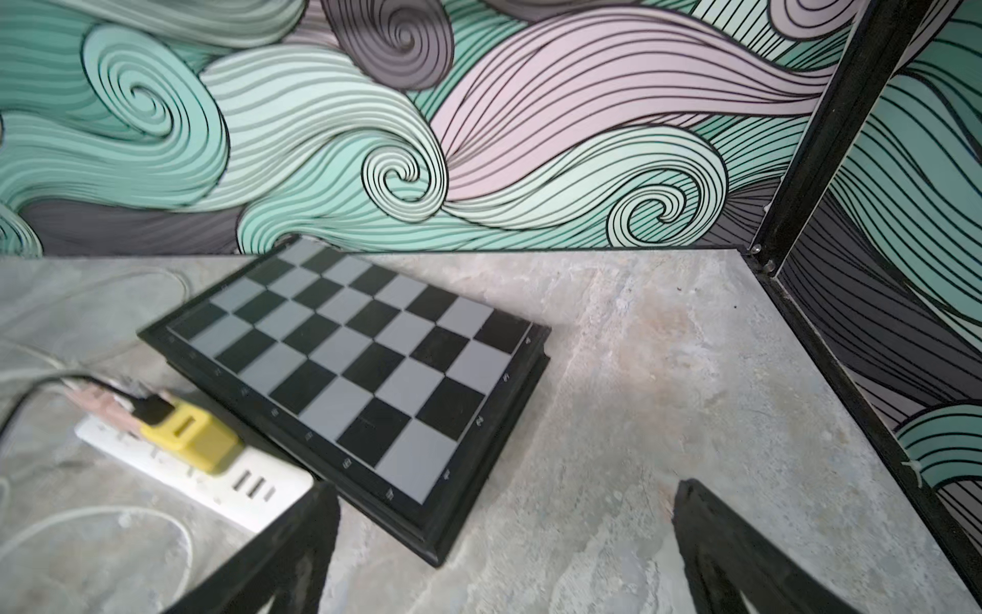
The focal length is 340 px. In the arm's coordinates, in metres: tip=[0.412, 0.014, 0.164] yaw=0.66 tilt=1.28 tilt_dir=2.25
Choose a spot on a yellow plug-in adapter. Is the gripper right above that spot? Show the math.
Yellow plug-in adapter: pixel (179, 427)
Going straight down, the gripper lands at: (520, 607)
Error right in the image ~ -0.221 m
Error up in the image ~ 0.078 m
Image right, in the arm's axes = (cos(yaw), sin(yaw)) = (cos(0.66), sin(0.66)) = (0.790, 0.613)
Image up, in the arm's axes = (-sin(yaw), cos(yaw)) = (-0.613, 0.790)
Move = error right * image right + error up * image up = -0.221 * (0.790, 0.613) + 0.078 * (-0.613, 0.790) = (-0.222, -0.074) m
Target = tip + move = (0.412, 0.014) + (-0.222, -0.074) = (0.190, -0.060) m
Distance to move = sqrt((-0.222)**2 + (-0.074)**2) = 0.234 m
Lined up (within 0.02 m)? 0.234 >= 0.02, so no
